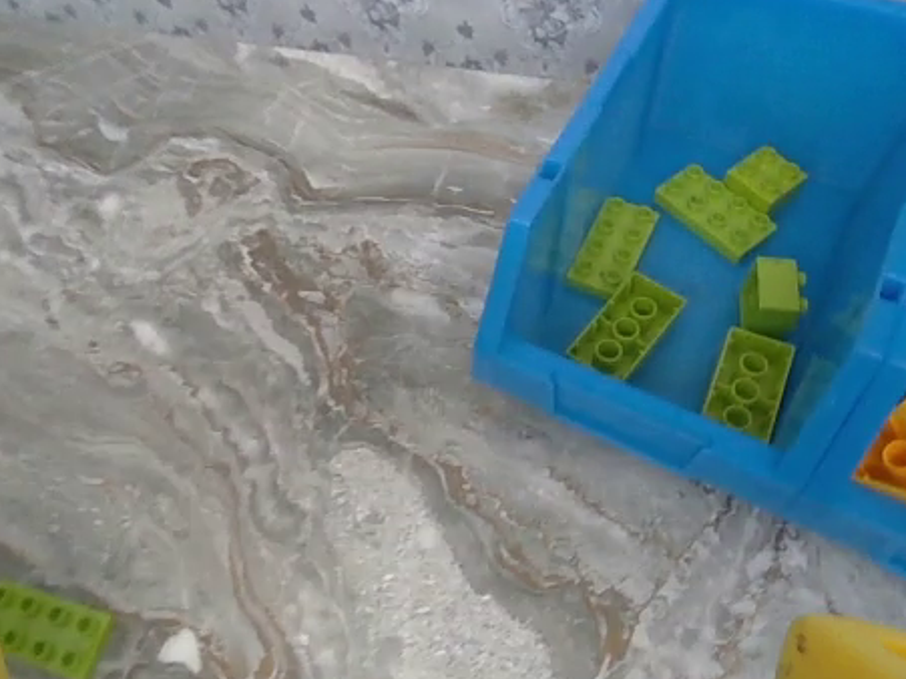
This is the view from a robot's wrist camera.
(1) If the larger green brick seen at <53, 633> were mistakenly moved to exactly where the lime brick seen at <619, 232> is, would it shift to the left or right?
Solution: Right.
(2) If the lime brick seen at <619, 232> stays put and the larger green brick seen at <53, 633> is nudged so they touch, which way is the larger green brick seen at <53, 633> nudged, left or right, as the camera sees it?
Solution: Right.
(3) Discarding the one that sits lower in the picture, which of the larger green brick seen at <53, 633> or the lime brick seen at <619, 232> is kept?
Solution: The lime brick.
